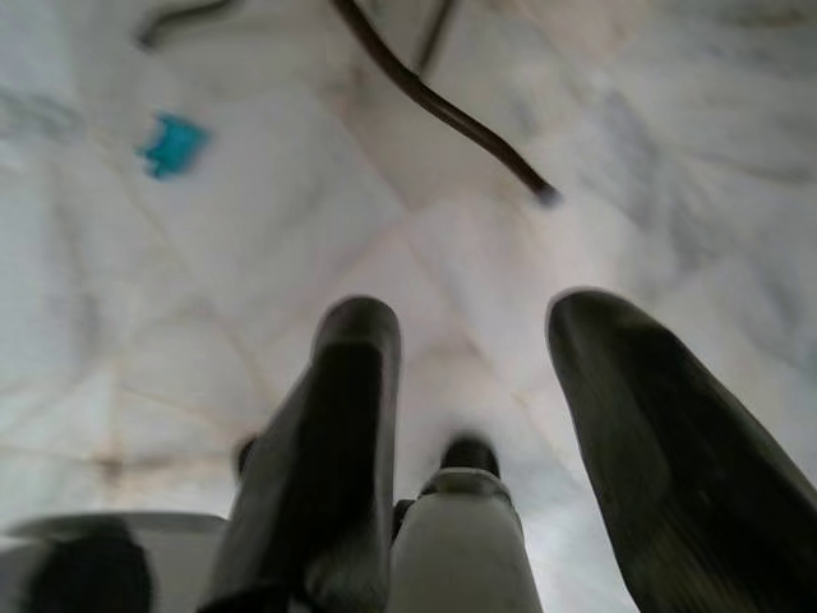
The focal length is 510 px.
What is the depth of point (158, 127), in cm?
78.9
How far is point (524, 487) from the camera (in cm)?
63.9
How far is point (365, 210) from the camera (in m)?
0.703
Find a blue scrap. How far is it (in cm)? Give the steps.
Pixel: (174, 147)
Edge pixels: (156, 178), (187, 119)
Size in pixels = sqrt((187 - 156)^2 + (178 - 119)^2) = 67 px
Physical size ≈ 10.1 cm
Distance = focal length * physical size / size in pixels = 510 * 10.1 / 67 = 76.9 cm
